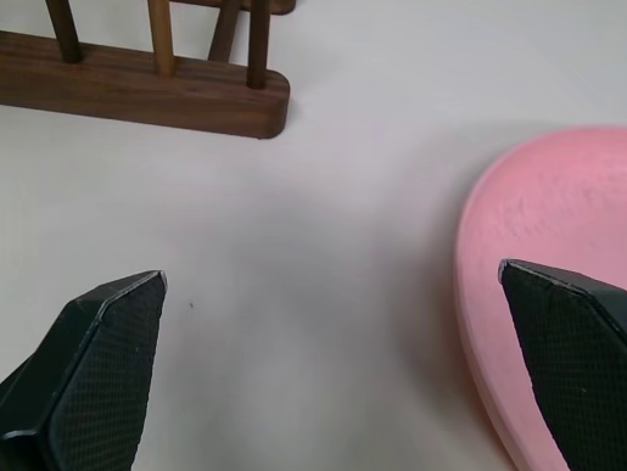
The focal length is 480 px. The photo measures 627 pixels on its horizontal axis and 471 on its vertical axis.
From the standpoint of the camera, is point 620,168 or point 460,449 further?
point 620,168

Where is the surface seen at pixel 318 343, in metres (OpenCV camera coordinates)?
(0.001, 0.035, 0.154)

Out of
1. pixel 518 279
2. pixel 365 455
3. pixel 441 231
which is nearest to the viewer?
pixel 518 279

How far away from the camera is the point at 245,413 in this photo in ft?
0.45

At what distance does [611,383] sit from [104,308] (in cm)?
7.5

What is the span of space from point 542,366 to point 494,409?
5.7 cm

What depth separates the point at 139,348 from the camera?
0.08 meters

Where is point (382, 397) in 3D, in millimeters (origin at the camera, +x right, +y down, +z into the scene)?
(21, 50, 146)

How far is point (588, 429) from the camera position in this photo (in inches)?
2.92

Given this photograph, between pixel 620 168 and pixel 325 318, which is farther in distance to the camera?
pixel 620 168

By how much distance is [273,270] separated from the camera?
167 mm

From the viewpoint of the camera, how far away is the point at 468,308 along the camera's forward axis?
156 mm

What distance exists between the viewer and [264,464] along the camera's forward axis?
128mm

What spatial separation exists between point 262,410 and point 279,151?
109 millimetres

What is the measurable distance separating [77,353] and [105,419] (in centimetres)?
1.3

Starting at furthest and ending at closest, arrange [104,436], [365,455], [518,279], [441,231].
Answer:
1. [441,231]
2. [365,455]
3. [518,279]
4. [104,436]

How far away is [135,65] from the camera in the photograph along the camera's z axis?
0.20 metres

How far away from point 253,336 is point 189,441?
3.7 centimetres

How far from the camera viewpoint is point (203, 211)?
177mm

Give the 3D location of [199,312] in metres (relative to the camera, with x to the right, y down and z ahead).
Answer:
(-0.037, 0.025, 0.153)

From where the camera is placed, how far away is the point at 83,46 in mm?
197

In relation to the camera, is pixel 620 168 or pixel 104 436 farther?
pixel 620 168

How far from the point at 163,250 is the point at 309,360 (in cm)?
6.3
